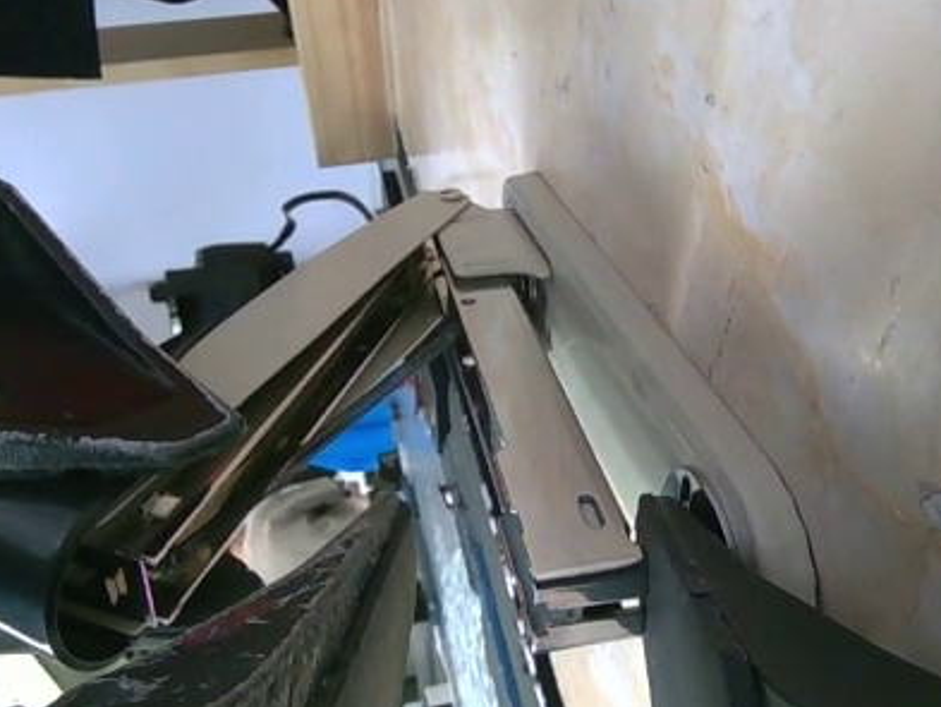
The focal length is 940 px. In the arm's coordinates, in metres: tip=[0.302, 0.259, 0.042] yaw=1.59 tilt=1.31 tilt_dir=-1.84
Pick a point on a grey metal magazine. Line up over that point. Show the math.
Grey metal magazine: pixel (537, 430)
Where the gripper would land: (531, 511)
Error right in the image ≈ -0.010 m
Error up in the image ≈ 0.009 m
Image right, in the arm's axes = (cos(yaw), sin(yaw)) = (cos(1.59), sin(1.59)) = (-0.019, 1.000)
Image up, in the arm's axes = (-sin(yaw), cos(yaw)) = (-1.000, -0.019)
Move = error right · image right + error up · image up = -0.010 · (-0.019, 1.000) + 0.009 · (-1.000, -0.019) = (-0.009, -0.010) m
Target = tip + move = (0.302, 0.259) + (-0.009, -0.010) = (0.293, 0.249) m
Length of the move = √((-0.009)² + (-0.010)²) = 0.013 m
Lined up before the move (within 0.02 m)? 0.013 < 0.02, so yes
